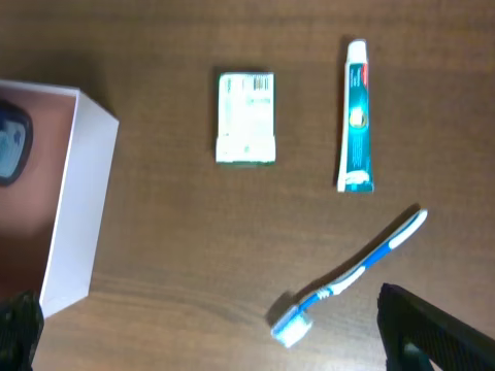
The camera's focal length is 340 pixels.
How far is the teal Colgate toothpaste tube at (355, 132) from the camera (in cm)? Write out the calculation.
Physical size ≈ 15.1 cm
Endpoints: (355, 40), (355, 192)
Size in the image = 192 - 40 = 152 px
Depth = focal length · physical size / size in the image = 340 · 15.1 / 152 = 33.8 cm
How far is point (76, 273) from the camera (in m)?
0.315
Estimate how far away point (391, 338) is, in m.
0.088
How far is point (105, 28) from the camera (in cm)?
37.9
